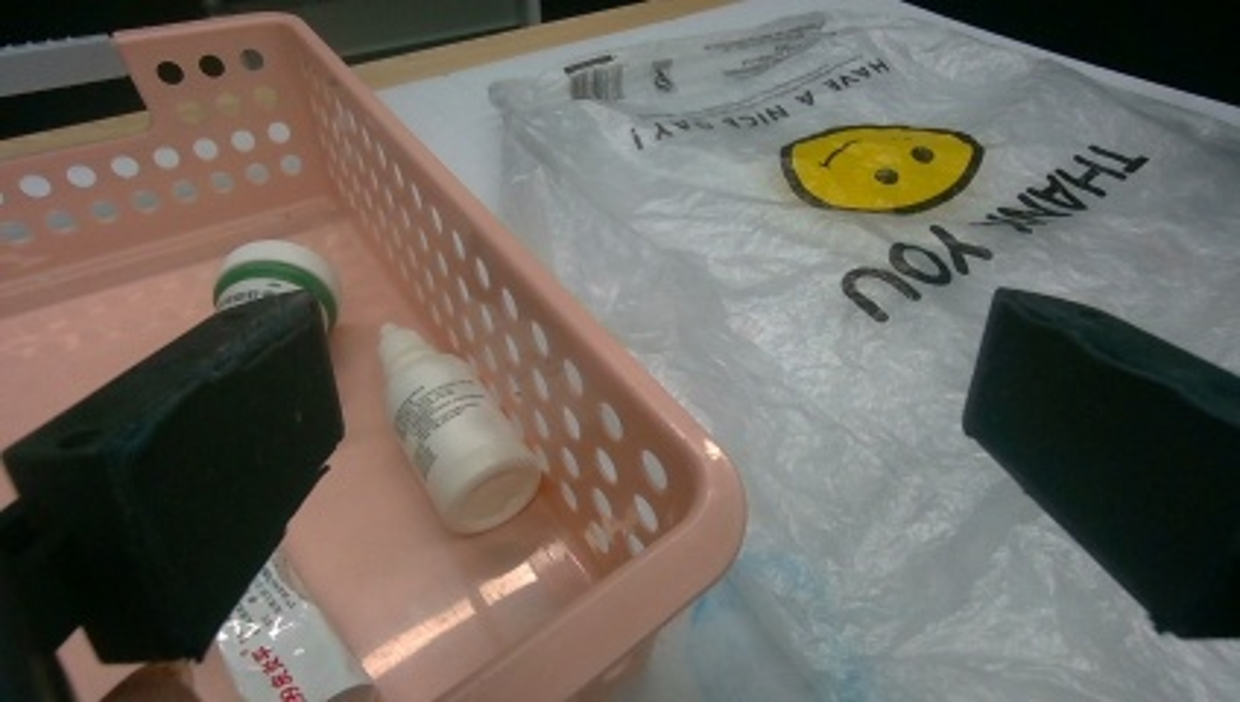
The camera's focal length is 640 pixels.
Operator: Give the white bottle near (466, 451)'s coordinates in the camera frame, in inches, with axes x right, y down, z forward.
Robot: (-1.6, 1.1, 6.8)
